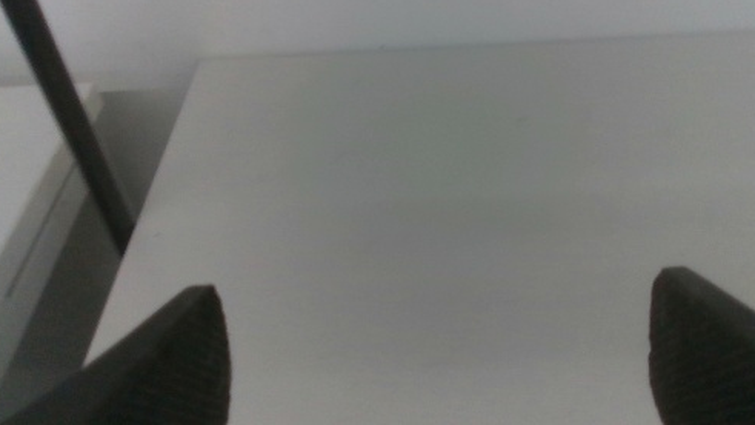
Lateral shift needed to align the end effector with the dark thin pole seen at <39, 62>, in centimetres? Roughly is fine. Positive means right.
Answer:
-22
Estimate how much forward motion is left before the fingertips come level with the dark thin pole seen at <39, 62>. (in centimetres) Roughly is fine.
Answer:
28
